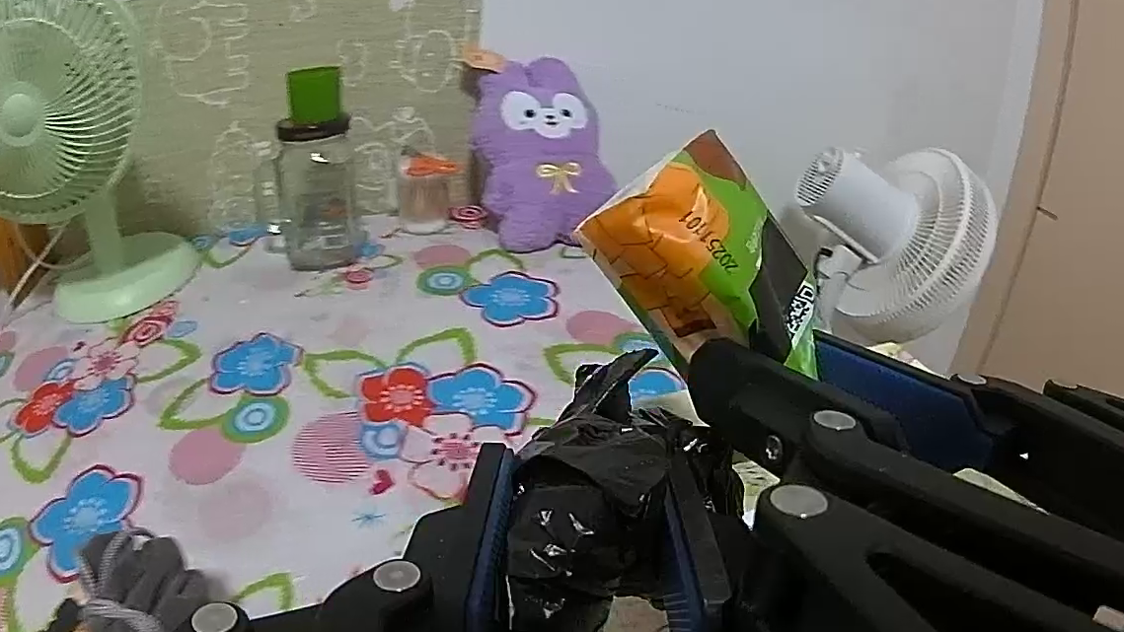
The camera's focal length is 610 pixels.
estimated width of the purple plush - 120 millimetres
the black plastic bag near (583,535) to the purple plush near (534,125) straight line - 557 millimetres
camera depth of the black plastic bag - 95 millimetres
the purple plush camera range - 603 millimetres
